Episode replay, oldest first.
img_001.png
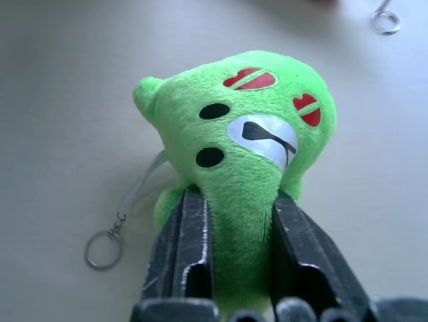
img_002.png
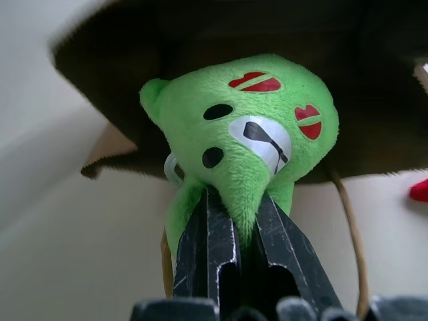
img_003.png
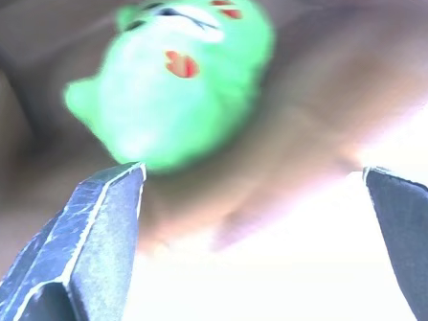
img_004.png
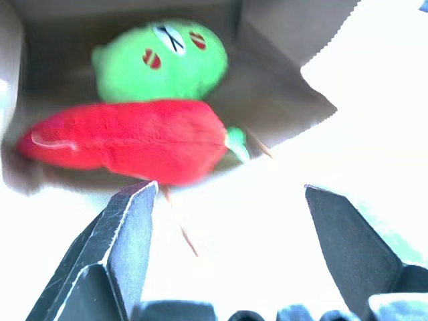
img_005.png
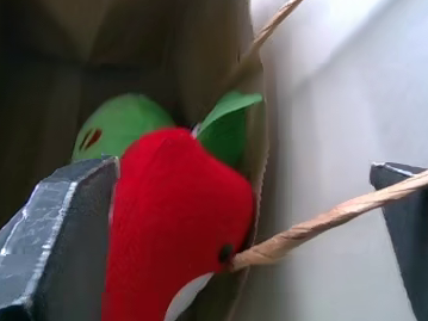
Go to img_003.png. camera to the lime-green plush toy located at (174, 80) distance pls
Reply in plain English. About 16.7 centimetres.
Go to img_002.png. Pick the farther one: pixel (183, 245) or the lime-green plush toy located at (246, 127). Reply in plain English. I think the lime-green plush toy located at (246, 127).
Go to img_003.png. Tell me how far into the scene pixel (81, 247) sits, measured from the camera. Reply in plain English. Depth: 6.6 centimetres.
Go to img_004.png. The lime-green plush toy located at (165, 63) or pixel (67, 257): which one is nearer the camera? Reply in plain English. Pixel (67, 257), by the look of it.
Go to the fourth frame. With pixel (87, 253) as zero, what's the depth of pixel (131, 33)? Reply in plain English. Depth difference is 14.8 centimetres.
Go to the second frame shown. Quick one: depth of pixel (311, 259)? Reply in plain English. Roughly 6.0 centimetres.
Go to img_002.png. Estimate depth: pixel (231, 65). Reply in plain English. About 10.9 centimetres.
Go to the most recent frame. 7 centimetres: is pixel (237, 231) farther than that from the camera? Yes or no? yes
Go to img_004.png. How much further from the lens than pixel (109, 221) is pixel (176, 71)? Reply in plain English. Around 13.8 centimetres, I think.
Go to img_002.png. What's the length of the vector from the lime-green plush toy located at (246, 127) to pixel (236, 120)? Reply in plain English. I get 0.5 centimetres.
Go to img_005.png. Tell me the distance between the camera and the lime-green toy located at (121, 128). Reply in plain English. Maybe 21.7 centimetres.
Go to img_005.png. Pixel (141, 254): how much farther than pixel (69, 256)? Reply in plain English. Something like 7.2 centimetres.
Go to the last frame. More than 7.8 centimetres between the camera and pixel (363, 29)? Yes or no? yes
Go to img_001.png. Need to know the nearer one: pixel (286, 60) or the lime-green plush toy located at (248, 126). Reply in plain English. The lime-green plush toy located at (248, 126), it seems.
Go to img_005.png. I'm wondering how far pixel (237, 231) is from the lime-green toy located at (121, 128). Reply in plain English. Roughly 9.1 centimetres in a straight line.
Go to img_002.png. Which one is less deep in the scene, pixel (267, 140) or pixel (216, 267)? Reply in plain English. That's pixel (216, 267).
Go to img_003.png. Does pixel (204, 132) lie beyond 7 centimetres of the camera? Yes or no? yes
